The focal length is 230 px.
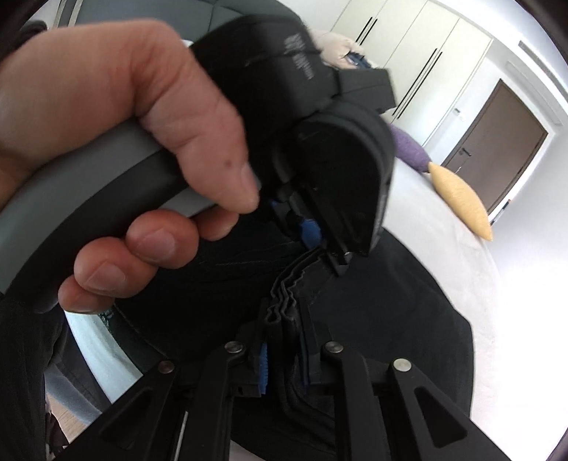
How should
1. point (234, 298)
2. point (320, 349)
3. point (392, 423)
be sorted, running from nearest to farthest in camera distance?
point (392, 423) → point (320, 349) → point (234, 298)

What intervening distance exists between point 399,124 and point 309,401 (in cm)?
284.0

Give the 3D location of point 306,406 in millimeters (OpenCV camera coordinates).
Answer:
(13, 95, 96)

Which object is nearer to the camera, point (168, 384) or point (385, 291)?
point (168, 384)

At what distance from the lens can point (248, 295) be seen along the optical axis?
0.455 feet

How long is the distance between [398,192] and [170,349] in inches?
20.99

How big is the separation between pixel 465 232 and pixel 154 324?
0.862m

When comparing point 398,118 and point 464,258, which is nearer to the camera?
point 464,258

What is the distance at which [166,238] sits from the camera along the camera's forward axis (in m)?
0.062

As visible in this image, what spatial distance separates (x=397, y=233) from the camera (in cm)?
33.0

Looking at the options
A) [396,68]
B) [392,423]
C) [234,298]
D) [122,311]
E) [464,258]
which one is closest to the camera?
[392,423]

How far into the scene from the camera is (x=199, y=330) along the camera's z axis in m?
0.113

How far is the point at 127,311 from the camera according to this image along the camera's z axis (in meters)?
0.102

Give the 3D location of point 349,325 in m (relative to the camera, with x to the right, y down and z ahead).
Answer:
(0.049, 0.070, 0.152)

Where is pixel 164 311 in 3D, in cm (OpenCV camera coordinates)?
(-7.0, 4.6, 11.3)

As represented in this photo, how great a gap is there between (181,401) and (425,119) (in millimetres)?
2864

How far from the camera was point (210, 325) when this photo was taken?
118 mm

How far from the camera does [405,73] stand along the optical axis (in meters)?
1.698

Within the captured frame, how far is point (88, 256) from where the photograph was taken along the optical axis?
0.155ft

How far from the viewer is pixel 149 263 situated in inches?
2.46

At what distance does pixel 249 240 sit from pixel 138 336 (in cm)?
10.6

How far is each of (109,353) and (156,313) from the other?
0.043 metres

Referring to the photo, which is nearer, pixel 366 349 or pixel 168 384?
pixel 168 384
